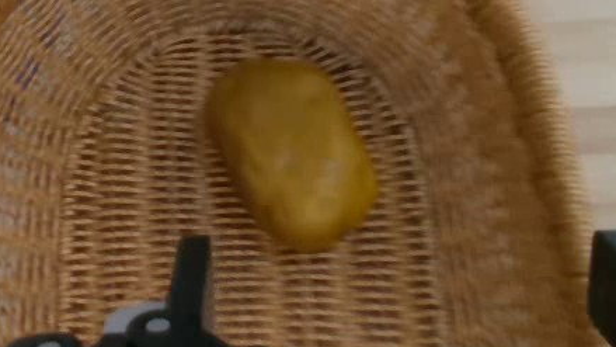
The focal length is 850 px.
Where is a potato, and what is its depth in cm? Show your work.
Location: (281, 125)
Edges: (249, 62), (337, 238)
Apparent size = √((337 - 249)² + (238 - 62)²) = 197 px
Real size ≈ 8.8 cm
Depth = focal length × real size / apparent size = 850 × 8.8 / 197 = 38.0 cm
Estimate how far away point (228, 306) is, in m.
0.377
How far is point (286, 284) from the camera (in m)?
0.381
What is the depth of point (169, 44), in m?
0.434
